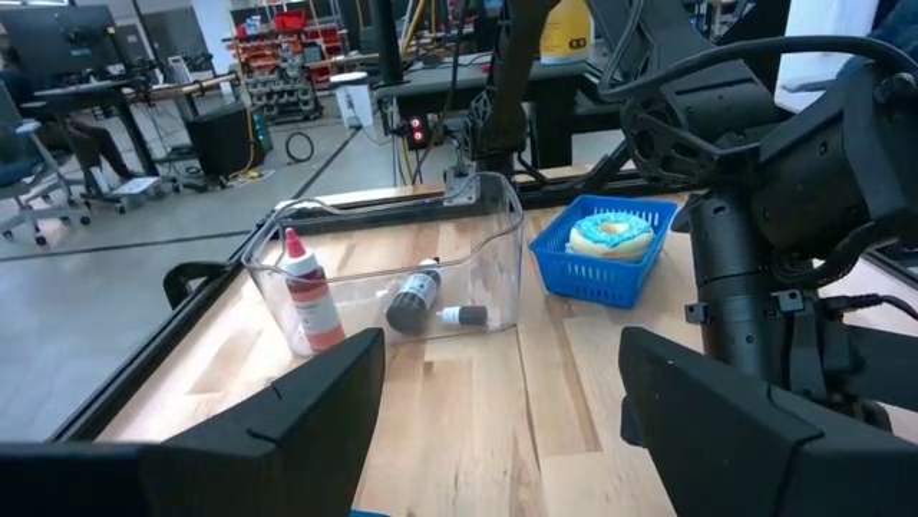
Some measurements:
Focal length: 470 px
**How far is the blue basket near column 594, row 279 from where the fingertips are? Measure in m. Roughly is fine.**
About 0.35 meters

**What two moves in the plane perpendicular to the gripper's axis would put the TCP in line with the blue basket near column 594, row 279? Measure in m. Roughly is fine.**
0.11 meters right and 0.11 meters down

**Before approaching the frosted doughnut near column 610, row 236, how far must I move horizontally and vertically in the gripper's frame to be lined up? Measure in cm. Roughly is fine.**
13 centimeters right and 7 centimeters down

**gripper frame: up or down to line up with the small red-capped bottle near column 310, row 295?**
Down

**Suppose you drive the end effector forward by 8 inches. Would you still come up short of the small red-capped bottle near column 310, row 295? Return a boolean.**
True

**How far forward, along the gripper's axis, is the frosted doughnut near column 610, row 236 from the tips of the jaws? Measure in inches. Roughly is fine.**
About 13 inches

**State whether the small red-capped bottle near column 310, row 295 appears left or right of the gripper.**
Left

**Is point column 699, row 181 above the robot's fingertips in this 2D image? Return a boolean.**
True

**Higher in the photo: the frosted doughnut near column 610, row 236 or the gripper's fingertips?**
The frosted doughnut near column 610, row 236

